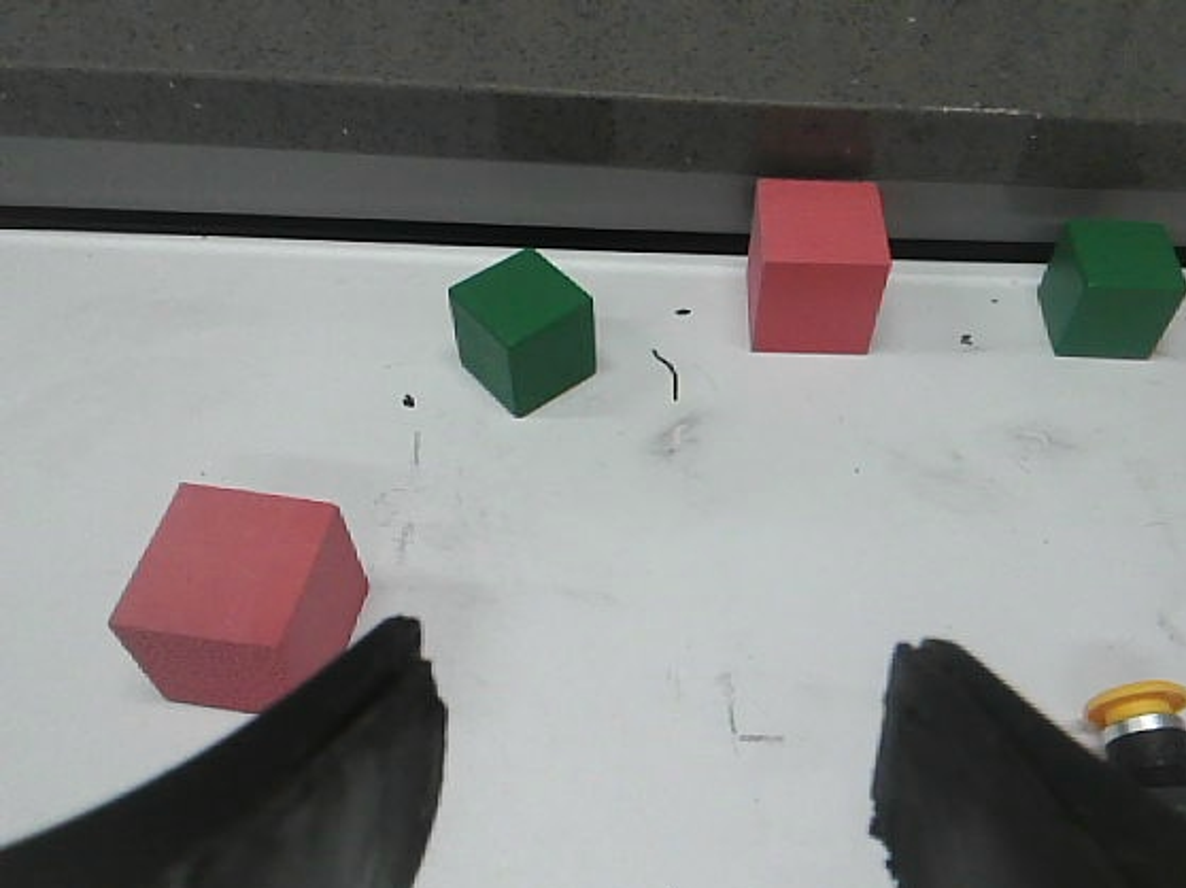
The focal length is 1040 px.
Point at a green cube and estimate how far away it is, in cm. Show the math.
Pixel: (521, 317)
Edges: (494, 265), (558, 394)
Size in the image = √((558 − 494)² + (394 − 265)²) = 144 px
Actual size ≈ 6.5 cm
Depth = focal length × actual size ÷ size in the image = 1040 × 6.5 ÷ 144 = 46.9 cm
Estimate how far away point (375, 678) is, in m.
0.099
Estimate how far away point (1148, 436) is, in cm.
49.5
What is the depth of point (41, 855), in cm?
6.9
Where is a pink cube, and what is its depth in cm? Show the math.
Pixel: (819, 260)
Edges: (817, 350), (821, 180)
Size in the image = √((821 − 817)² + (350 − 180)²) = 170 px
Actual size ≈ 8.1 cm
Depth = focal length × actual size ÷ size in the image = 1040 × 8.1 ÷ 170 = 49.6 cm
